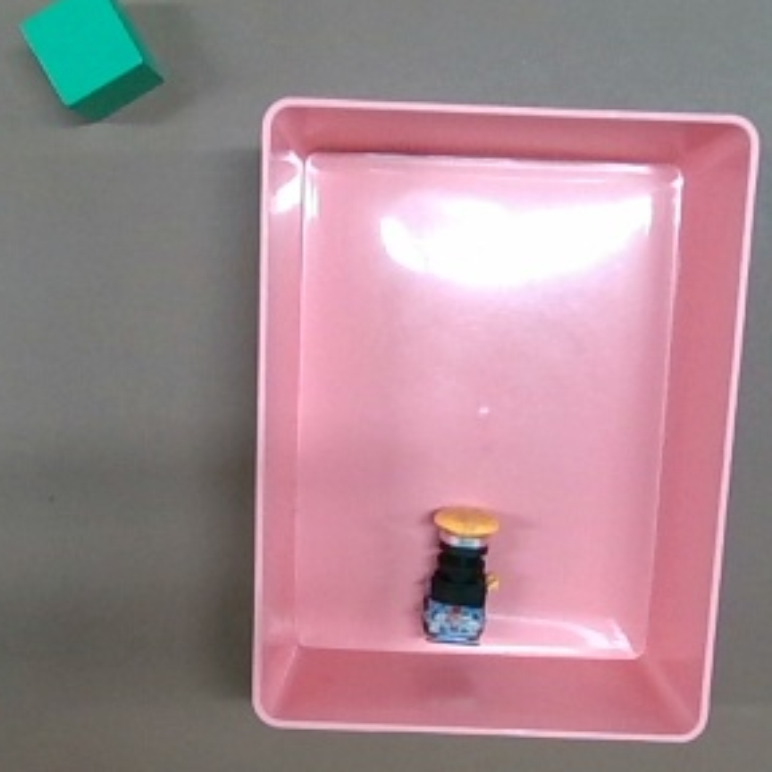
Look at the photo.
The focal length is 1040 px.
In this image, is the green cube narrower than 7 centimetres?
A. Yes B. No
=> A.
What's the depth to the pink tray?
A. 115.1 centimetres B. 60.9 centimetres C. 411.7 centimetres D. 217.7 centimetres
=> B.
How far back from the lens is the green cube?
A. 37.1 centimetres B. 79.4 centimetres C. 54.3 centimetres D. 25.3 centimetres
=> C.
